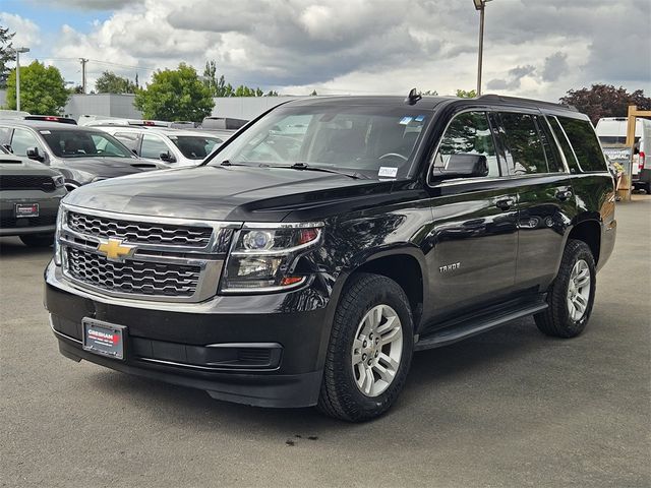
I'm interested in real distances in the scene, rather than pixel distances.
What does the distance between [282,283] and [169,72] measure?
63517 millimetres

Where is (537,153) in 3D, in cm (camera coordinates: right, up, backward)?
(168, 72, -645)

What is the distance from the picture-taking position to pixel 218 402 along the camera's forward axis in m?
4.88

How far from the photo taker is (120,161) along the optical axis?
12.8 meters

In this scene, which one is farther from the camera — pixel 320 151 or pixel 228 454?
pixel 320 151

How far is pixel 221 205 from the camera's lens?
13.8 feet

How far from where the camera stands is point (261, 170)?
532 centimetres

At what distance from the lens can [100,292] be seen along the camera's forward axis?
443 cm

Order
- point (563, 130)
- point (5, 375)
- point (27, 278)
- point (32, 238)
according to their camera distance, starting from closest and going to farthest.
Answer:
1. point (5, 375)
2. point (563, 130)
3. point (27, 278)
4. point (32, 238)

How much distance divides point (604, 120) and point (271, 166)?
104 feet

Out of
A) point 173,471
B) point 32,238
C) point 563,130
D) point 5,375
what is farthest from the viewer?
point 32,238

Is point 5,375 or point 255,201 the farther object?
point 5,375

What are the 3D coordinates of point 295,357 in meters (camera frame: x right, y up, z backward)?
(-0.15, -0.58, -4.14)

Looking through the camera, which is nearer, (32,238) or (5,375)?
(5,375)

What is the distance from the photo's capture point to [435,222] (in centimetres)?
502

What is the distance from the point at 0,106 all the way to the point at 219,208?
254ft

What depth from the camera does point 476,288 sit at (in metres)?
5.46

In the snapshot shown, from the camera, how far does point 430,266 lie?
4.96m

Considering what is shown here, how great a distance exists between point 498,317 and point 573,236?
160 centimetres

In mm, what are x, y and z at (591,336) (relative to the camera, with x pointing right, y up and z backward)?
(2300, -796, -7043)

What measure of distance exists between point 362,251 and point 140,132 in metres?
11.9

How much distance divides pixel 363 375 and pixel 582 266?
3095mm

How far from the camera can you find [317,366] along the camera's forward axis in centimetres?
423
